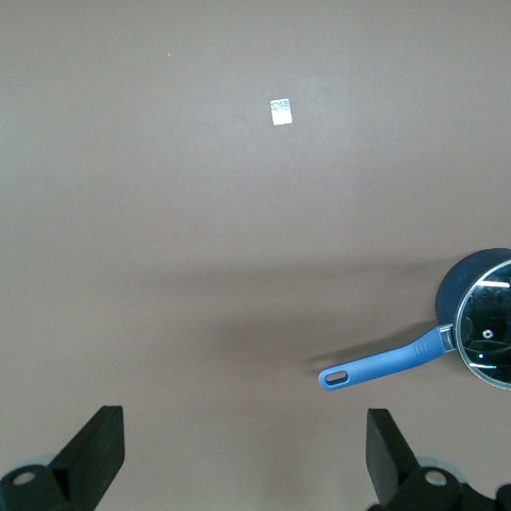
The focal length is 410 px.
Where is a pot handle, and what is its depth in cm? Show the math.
Pixel: (435, 341)
Endpoints: (321, 386), (451, 337)
Apparent size = √((451 − 321)² + (386 − 337)²) = 139 px
True size ≈ 17.1 cm
Distance from the camera = focal length × true size / apparent size = 410 × 17.1 / 139 = 50.4 cm
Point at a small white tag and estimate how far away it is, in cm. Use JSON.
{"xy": [280, 106], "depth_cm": 52.9}
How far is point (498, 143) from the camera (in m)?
0.530
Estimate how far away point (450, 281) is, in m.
0.540
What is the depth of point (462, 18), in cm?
50.3
